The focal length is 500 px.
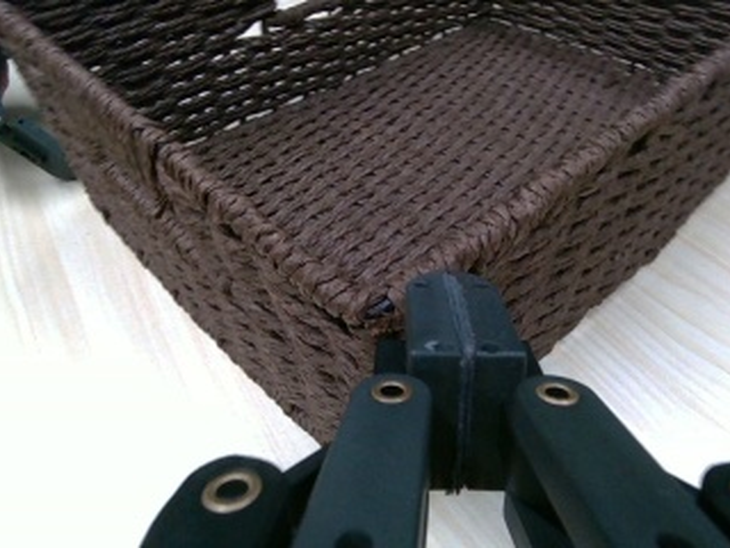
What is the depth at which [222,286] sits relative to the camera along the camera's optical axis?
17.6 centimetres

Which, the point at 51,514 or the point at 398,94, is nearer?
the point at 51,514

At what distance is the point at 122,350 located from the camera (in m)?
0.243

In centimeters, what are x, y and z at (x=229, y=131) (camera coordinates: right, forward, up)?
(-8.9, 33.4, 9.5)

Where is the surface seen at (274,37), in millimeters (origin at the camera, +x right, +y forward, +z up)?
(-58, 324, 153)

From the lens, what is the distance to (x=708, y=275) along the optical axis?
256mm

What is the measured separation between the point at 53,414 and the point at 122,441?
0.036 m

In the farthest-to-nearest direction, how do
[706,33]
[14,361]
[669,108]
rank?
[706,33], [14,361], [669,108]

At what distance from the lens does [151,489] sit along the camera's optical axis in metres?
0.199

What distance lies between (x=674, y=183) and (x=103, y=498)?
0.268 m

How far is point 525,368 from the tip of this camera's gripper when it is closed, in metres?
0.041

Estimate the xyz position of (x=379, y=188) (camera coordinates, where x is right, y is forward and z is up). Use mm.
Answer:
(9, 295, 51)

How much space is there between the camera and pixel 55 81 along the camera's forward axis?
0.612 ft

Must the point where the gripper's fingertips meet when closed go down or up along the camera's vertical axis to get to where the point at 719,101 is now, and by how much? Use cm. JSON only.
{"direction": "up", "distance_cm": 7.6}

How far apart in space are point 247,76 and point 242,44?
1.9 cm

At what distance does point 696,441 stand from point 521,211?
15.9 centimetres

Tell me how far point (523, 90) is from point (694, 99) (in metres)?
0.202

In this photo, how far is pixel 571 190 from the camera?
0.130 m

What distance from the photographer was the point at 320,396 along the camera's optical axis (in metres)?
0.167

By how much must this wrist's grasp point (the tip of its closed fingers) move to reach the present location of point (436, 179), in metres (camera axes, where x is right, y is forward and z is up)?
(0.028, 0.185, 0.064)

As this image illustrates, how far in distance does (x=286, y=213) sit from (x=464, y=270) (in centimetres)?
19.2

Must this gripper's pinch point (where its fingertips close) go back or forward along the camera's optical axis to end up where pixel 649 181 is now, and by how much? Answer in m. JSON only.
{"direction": "forward", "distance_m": 0.072}

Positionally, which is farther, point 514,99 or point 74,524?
point 514,99

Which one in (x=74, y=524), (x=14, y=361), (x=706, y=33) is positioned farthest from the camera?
(x=706, y=33)

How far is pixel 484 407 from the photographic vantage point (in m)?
0.075

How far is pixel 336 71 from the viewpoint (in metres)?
0.366

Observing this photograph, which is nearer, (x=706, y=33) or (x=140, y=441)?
(x=140, y=441)
